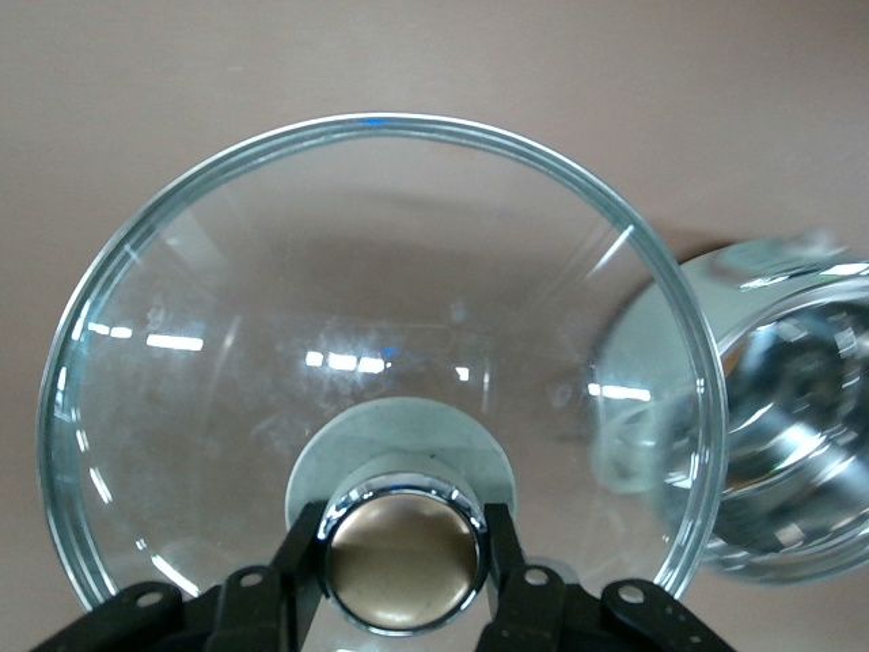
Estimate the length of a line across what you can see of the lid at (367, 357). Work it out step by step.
True size: about 23.5 cm
Opposite edges: (47, 364), (713, 350)
Size in pixels = sqrt((713 - 47)^2 + (364 - 350)^2) = 666 px
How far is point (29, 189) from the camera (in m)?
0.378
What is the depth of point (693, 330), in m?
0.197
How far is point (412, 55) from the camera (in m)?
0.376
